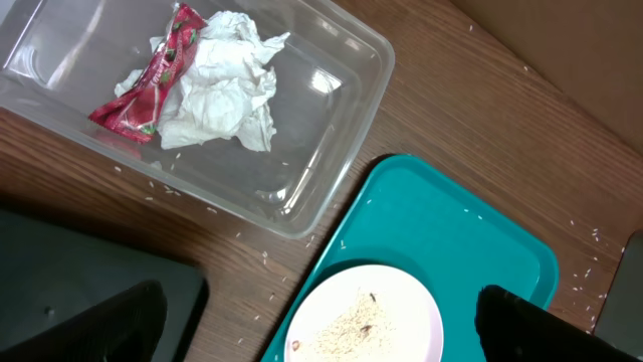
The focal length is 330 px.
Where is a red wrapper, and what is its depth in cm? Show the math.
Location: (128, 116)
Endpoints: (115, 132), (205, 23)
Apparent size = √((205 − 115)² + (132 − 23)²) = 141 px
Real size ≈ 12.9 cm
Distance from the camera = focal length × real size ÷ apparent size = 330 × 12.9 ÷ 141 = 30.2 cm
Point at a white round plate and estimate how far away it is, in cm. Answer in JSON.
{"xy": [405, 298], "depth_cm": 38.5}
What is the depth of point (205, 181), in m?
0.338
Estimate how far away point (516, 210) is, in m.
0.432
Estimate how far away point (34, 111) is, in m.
0.289
